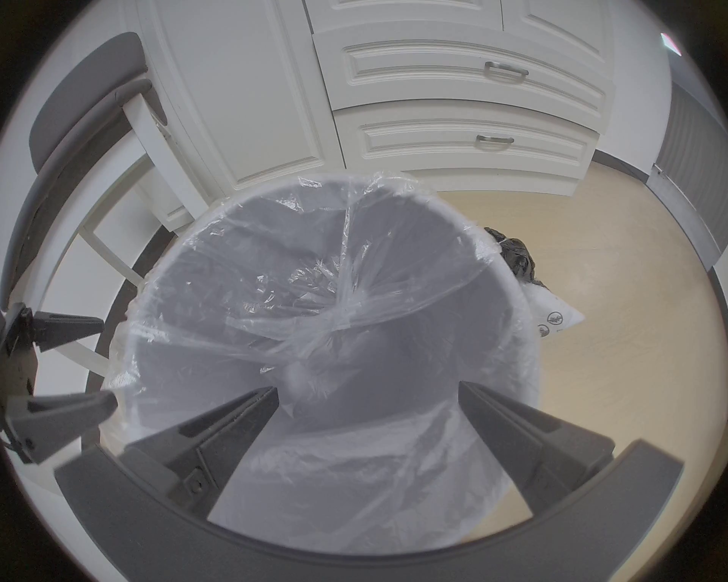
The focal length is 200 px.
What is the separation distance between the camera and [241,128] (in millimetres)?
355

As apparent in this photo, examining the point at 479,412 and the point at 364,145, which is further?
the point at 364,145

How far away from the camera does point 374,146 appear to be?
0.426 meters

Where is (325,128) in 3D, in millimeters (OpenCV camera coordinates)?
(-93, -391, 383)

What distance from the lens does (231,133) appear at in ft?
1.179

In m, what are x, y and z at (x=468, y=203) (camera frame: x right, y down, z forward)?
(0.294, -0.247, 0.489)

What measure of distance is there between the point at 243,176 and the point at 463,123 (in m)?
0.610

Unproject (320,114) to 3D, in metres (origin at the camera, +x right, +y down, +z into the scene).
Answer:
(-0.102, -0.410, 0.353)

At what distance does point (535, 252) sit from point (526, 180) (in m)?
0.294

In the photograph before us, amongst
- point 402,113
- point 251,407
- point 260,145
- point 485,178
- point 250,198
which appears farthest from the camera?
point 485,178

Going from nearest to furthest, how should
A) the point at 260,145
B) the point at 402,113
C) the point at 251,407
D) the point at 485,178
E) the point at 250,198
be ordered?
the point at 251,407, the point at 250,198, the point at 402,113, the point at 260,145, the point at 485,178

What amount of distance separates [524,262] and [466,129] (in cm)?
38.0

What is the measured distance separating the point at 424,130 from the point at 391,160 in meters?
0.115

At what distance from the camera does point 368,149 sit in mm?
431

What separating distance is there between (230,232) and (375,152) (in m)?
0.454

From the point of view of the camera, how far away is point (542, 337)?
269 mm

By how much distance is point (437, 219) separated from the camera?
4.63 inches

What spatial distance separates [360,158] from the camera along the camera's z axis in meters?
0.452

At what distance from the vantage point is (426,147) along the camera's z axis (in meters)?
0.421

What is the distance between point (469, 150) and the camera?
41.1 centimetres

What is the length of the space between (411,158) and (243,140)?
447mm

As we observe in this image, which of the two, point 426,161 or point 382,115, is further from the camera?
point 426,161

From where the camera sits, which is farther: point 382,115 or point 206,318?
point 382,115
